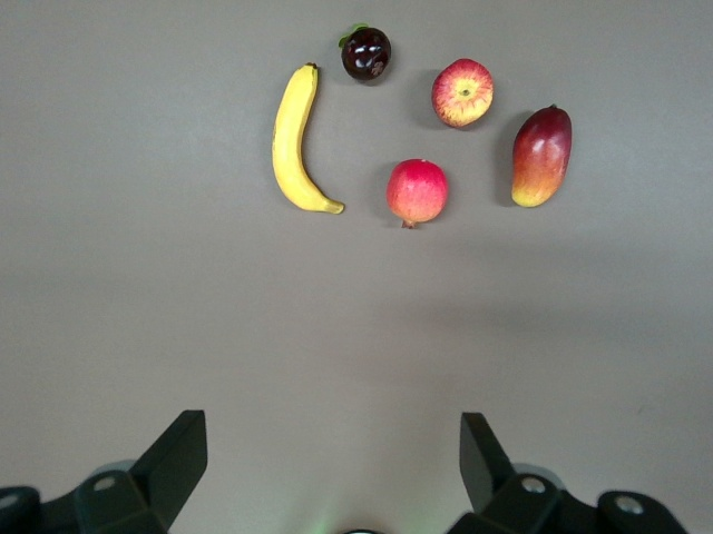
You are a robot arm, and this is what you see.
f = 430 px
[request] To come at the banana from its side facing the gripper, should you approach it from its right or left, in the camera's view?
[reply] right
[request] Which side of the apple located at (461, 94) is its far side from the gripper, left or right, as the camera sees it?
[reply] right
[request] Moving your eyes downward from the top of the picture, which do you hit first: the apple or the banana?
[reply] the apple
[request] To slide the apple away from the banana, which way should I push it, right or left, from the camera's view?
[reply] right
